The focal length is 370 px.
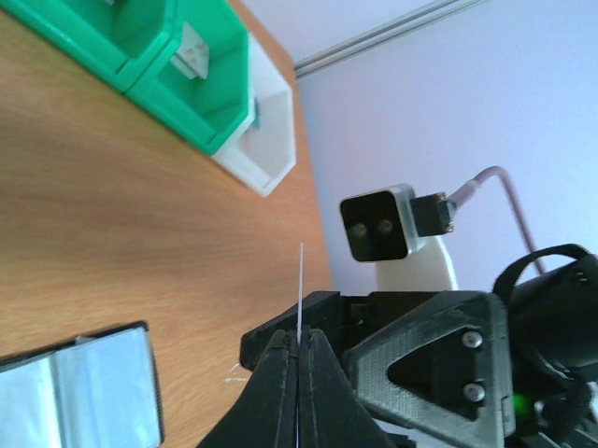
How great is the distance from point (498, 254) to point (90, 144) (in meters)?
0.675

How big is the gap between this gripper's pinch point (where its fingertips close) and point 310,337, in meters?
0.011

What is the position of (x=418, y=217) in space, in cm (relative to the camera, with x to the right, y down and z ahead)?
(7.0, -0.2, 21.0)

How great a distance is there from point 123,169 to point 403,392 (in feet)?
1.022

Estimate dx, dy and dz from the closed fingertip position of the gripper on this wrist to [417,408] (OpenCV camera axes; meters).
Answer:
(0.043, 0.034, 0.036)

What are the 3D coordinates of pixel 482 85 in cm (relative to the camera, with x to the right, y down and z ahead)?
(37.1, -27.0, 72.1)

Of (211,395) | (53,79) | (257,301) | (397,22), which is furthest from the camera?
(397,22)

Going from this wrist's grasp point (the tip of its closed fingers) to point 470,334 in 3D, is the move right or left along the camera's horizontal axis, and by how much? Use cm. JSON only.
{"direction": "right", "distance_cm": 7.2}

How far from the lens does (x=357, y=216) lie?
22.5 cm

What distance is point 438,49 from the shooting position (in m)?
0.765

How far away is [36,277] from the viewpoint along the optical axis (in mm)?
252

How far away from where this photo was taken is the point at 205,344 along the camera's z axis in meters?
0.386

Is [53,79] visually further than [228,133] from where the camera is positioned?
No

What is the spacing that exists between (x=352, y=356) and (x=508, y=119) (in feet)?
2.396

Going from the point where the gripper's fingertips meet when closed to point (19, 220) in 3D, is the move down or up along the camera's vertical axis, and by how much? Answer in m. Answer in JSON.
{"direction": "up", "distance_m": 0.034}

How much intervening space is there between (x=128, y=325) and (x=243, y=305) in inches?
6.85

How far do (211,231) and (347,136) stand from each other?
1.608ft

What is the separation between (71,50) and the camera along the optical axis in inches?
11.52

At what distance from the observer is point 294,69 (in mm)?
884

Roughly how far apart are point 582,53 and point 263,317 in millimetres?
724

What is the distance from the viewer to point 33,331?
0.795 feet

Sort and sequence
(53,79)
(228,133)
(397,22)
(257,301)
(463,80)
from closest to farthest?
(53,79), (228,133), (257,301), (463,80), (397,22)

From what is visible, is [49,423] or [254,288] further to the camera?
[254,288]

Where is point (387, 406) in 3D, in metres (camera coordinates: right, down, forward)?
(0.031, 0.063, 0.124)

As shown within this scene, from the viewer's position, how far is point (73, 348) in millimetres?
254

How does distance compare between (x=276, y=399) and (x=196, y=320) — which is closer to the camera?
(x=276, y=399)

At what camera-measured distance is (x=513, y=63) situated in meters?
0.701
